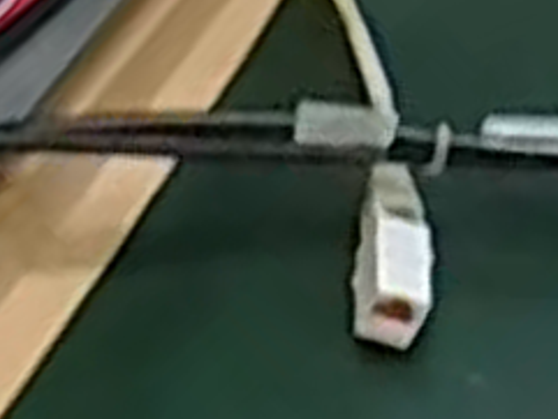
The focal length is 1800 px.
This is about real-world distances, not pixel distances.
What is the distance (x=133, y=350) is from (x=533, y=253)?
0.109 m

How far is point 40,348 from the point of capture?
0.476 m

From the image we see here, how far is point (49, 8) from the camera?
498 millimetres

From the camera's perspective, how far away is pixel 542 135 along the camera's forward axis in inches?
18.29

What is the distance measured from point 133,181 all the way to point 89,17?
1.83 inches

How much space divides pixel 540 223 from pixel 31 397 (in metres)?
0.142

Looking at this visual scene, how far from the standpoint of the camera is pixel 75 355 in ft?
1.561

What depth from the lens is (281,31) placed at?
55.9 cm

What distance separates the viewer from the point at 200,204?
507mm

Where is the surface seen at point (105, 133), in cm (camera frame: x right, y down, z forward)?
(-4.4, -1.9, 46.6)

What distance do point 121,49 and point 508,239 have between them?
12.0 centimetres

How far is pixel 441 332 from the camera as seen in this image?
0.465 m

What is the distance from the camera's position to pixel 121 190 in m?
0.505

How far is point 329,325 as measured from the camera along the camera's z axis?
469mm

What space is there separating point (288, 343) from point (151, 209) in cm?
6.3

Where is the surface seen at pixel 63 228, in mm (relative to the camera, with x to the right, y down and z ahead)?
(-58, 5, 495)

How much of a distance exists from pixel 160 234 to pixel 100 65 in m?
0.049

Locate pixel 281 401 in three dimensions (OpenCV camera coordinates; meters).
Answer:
(0.001, 0.049, 0.457)
